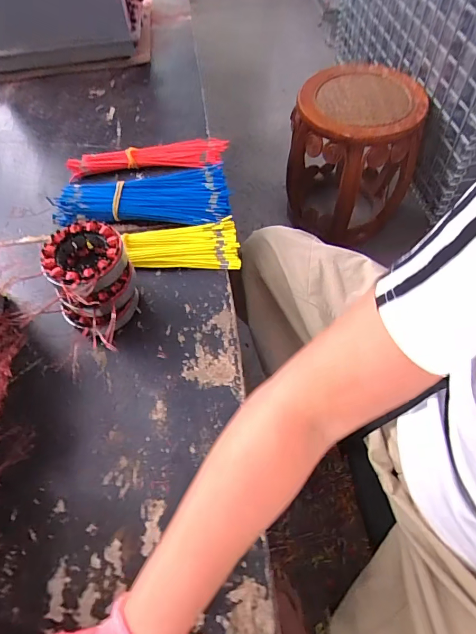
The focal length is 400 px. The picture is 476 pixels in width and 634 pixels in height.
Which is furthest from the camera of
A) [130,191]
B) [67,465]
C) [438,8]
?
[438,8]

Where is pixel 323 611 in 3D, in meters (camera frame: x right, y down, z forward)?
(0.171, 0.588, 0.793)

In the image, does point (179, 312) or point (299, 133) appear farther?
point (299, 133)

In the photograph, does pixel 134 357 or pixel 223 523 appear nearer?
pixel 223 523

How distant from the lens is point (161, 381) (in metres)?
0.447

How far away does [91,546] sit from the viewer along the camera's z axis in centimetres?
37.0

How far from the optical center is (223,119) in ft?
4.814

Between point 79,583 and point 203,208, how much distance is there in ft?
1.466

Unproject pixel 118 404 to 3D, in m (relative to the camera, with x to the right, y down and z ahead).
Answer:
(-0.132, 0.097, 0.438)

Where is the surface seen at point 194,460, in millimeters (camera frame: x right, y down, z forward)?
(-43, 145, 399)

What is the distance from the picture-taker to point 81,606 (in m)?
0.347

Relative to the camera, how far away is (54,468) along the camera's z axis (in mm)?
408

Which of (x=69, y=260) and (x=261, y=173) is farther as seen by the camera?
(x=261, y=173)

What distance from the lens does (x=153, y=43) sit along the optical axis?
789mm

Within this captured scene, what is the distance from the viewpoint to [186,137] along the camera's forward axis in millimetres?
678

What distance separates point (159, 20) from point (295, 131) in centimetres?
39.1

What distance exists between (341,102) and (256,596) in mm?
1009

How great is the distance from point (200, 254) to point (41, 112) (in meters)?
0.455

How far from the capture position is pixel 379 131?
909mm

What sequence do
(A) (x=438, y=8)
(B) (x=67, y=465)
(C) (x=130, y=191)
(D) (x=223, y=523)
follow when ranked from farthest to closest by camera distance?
(A) (x=438, y=8) → (C) (x=130, y=191) → (B) (x=67, y=465) → (D) (x=223, y=523)

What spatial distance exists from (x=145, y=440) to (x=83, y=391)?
0.316 ft

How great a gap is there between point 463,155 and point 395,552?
835mm

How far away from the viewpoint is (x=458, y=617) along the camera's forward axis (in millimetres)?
391
